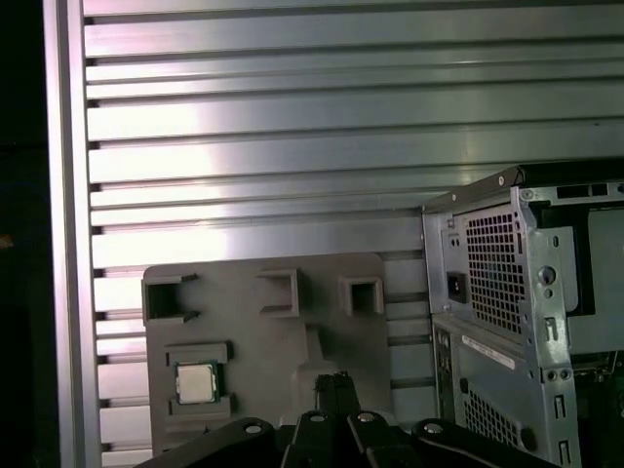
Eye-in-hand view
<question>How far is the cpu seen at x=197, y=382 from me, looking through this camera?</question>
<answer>33.4 centimetres</answer>
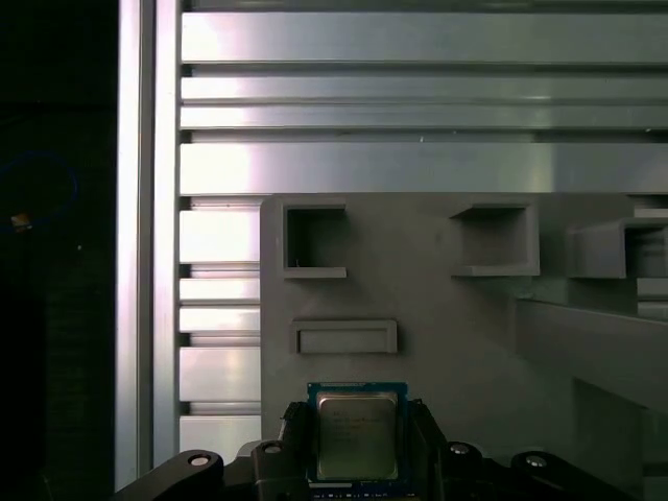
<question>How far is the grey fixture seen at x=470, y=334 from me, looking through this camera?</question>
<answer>23.5 centimetres</answer>
